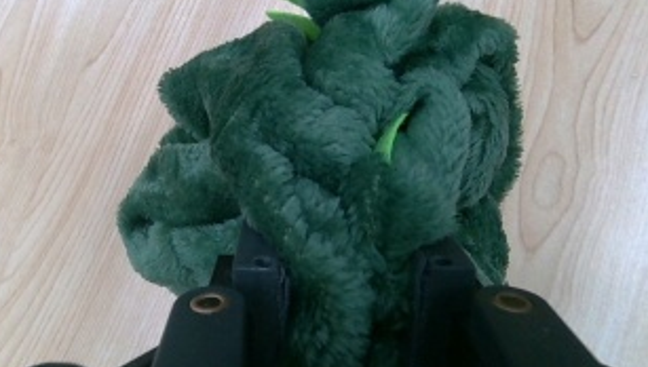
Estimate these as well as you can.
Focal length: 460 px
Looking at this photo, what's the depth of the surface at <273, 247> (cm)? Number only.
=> 8.1
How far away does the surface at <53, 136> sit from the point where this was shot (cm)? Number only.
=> 21.9
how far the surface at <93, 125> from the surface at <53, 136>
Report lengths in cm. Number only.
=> 2.2
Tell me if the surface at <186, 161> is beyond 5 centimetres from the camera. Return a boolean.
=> True
